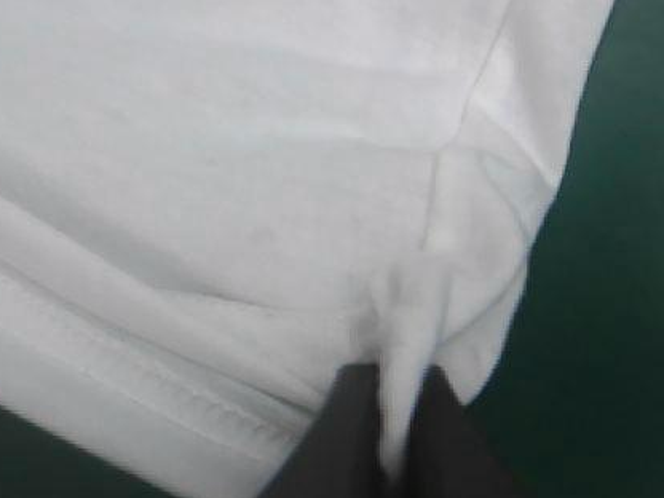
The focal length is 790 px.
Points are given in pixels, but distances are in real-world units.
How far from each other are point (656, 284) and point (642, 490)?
0.040 metres

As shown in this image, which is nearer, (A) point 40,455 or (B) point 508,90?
(B) point 508,90

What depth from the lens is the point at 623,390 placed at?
0.151 metres

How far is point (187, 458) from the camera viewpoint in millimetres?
167

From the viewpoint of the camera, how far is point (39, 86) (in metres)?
0.173

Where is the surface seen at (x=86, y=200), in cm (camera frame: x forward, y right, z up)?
(17.0, -5.1, 1.0)

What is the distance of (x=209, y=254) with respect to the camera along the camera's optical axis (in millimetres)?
162

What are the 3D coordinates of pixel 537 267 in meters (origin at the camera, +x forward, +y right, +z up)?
(0.153, 0.040, -0.004)

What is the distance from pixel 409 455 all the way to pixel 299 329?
61 millimetres

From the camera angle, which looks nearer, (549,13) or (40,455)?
(549,13)

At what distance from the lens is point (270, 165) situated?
16.0cm

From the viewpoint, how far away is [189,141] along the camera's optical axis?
0.164 meters

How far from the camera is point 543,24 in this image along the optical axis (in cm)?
14.5

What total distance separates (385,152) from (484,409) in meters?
0.056

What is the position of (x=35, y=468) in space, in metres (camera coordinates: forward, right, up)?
(0.190, -0.068, -0.050)

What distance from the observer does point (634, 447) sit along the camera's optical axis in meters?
0.151

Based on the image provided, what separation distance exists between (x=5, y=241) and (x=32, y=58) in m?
0.040

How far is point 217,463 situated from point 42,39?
9.7 cm

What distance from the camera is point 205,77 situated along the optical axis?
0.163 m
